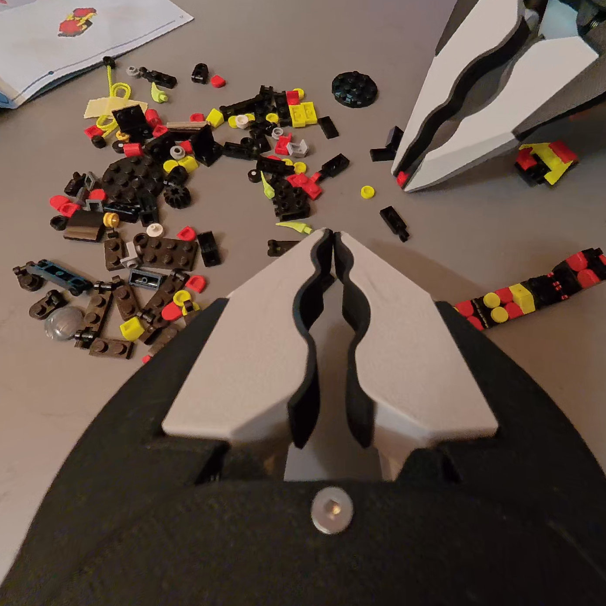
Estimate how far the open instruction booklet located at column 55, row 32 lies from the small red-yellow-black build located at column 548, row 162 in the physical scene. About 33.2 cm
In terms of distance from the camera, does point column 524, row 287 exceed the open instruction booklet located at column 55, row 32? No
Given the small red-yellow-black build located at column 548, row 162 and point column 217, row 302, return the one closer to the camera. Point column 217, row 302
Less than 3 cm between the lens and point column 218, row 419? No
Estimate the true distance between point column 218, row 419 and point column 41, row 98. About 25.5 cm
